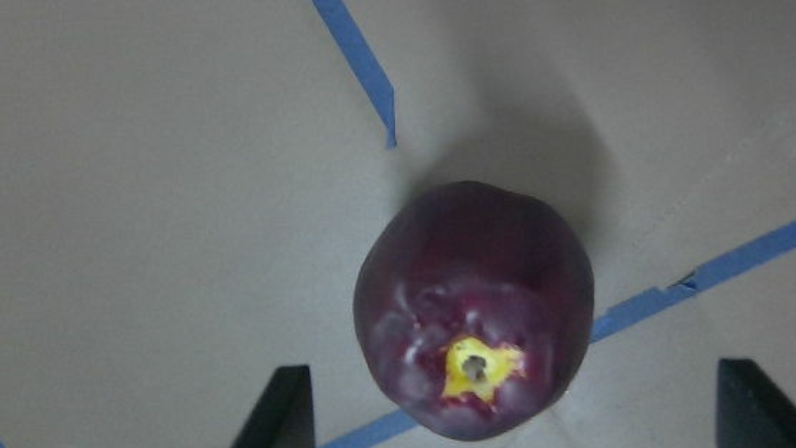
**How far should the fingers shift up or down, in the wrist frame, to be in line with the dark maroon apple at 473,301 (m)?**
0.011 up

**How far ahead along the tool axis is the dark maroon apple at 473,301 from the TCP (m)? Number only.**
0.021

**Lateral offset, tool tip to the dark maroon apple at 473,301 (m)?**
0.009 left

